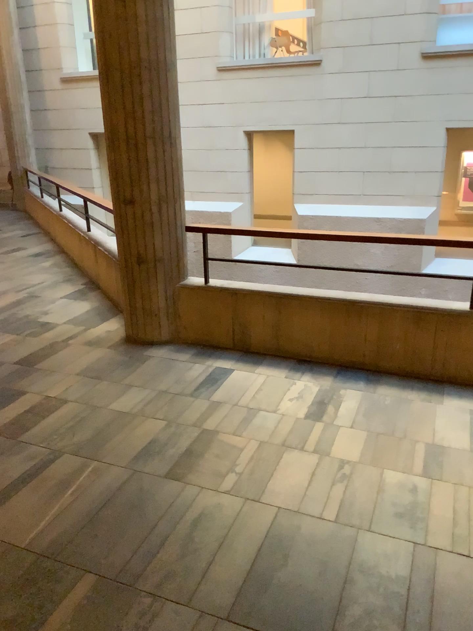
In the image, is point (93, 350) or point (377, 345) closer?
point (377, 345)

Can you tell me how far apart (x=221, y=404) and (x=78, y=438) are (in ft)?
2.80

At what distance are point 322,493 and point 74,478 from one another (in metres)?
1.19

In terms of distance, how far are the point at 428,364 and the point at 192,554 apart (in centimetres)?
208

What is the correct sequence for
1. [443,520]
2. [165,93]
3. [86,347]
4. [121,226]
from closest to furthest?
[443,520] < [165,93] < [121,226] < [86,347]

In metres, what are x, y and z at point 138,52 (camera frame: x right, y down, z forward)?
(-0.64, -1.69, 3.43)

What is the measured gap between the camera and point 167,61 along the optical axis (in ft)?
11.5

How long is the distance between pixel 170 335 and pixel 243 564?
2310 mm

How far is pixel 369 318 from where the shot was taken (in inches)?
139

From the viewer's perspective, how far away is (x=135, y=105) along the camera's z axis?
3.54 m

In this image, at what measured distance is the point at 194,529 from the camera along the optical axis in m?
2.19

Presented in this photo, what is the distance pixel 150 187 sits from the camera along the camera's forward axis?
3719mm

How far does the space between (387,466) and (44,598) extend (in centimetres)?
162

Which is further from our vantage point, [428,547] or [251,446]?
[251,446]

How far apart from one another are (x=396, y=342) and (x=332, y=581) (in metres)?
1.89

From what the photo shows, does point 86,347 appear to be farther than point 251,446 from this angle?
Yes

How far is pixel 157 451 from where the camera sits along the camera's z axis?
2.74m

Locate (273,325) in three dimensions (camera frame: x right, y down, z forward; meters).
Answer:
(0.28, 0.12, 3.81)

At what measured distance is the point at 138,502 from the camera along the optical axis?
7.75 ft

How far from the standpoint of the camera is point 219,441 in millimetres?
2826

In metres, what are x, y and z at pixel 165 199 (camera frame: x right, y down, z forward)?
(-0.51, -0.79, 3.79)

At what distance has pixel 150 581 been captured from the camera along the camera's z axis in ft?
6.37

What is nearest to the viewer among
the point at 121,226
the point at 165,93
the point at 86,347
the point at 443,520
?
the point at 443,520
